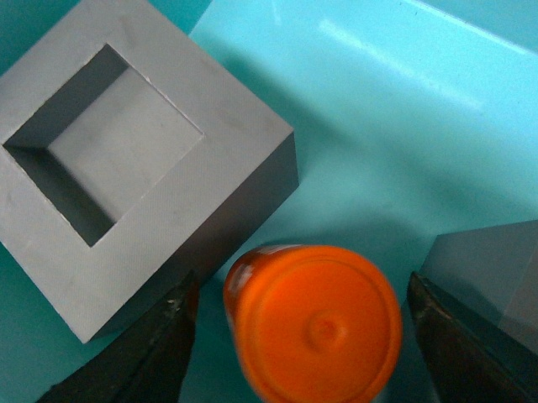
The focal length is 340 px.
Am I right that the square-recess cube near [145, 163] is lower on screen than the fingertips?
no
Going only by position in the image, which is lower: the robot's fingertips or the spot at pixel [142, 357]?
the spot at pixel [142, 357]
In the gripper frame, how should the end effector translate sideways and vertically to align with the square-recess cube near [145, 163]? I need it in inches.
left 2.1 inches, up 0.9 inches
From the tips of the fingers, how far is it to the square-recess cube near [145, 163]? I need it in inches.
2.6 inches
